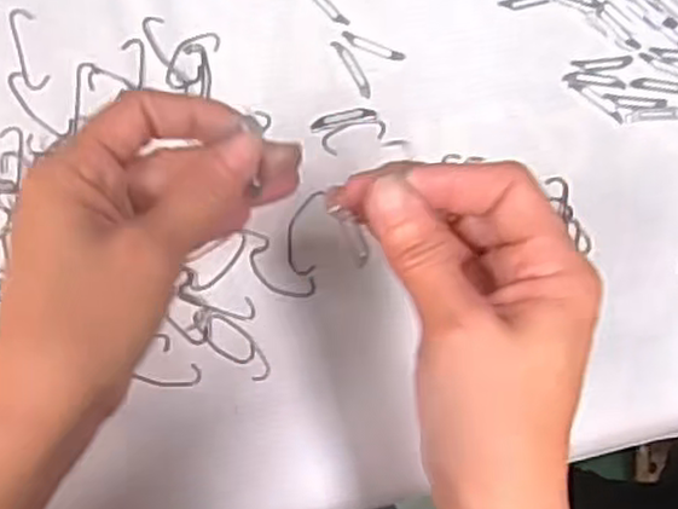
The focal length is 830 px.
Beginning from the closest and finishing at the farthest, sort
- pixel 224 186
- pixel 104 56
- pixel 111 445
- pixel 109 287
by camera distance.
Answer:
pixel 109 287, pixel 224 186, pixel 111 445, pixel 104 56

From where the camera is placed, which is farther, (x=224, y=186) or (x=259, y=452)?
(x=259, y=452)

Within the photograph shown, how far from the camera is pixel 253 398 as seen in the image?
0.401 metres

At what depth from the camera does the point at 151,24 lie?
0.427 m

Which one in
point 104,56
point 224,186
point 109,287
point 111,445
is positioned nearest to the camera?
point 109,287

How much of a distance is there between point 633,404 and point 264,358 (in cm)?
19.2

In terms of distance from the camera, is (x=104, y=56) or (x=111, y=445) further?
(x=104, y=56)

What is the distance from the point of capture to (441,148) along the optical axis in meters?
0.442

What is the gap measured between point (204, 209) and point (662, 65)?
1.021ft

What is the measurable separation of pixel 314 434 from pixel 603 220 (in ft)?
0.619

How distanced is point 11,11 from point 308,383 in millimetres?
237

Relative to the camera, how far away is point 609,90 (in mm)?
467

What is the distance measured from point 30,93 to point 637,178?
1.033 feet

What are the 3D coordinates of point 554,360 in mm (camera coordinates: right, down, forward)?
(64, 32, 253)

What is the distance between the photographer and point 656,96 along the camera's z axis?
471mm

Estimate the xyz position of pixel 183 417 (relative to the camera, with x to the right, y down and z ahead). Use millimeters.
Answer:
(-76, 79, 391)

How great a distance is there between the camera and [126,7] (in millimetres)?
426

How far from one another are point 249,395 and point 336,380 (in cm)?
4.4

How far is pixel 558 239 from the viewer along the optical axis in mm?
264

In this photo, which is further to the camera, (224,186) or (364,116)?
(364,116)

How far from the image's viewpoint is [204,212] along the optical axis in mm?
268

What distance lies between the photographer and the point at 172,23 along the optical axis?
430 millimetres

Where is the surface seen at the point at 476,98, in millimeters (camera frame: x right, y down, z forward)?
(70, -80, 453)
